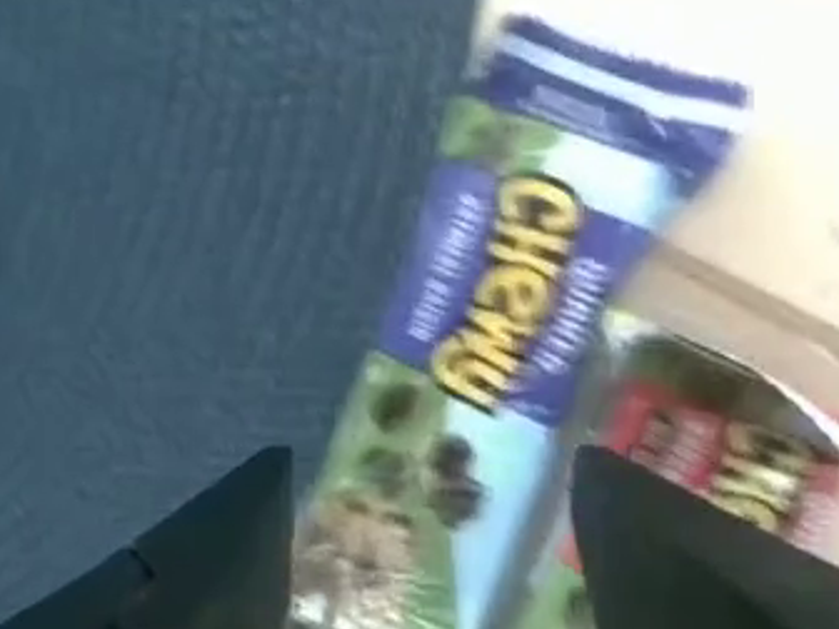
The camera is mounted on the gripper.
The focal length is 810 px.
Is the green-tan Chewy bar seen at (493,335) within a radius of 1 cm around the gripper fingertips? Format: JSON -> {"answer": false}
